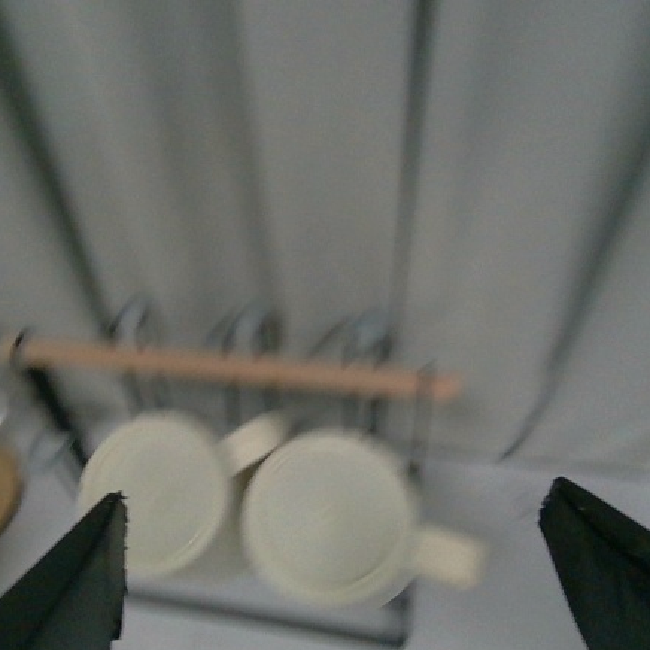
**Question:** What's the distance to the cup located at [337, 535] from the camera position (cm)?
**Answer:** 25.1

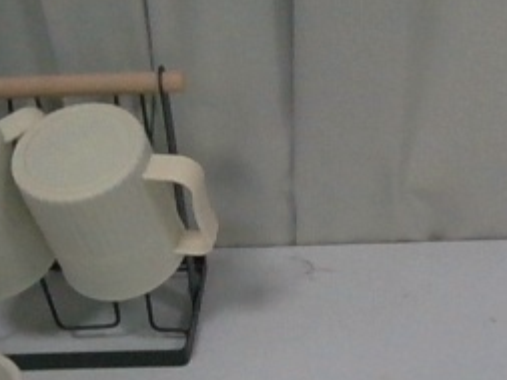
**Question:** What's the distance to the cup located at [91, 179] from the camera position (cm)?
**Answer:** 42.8

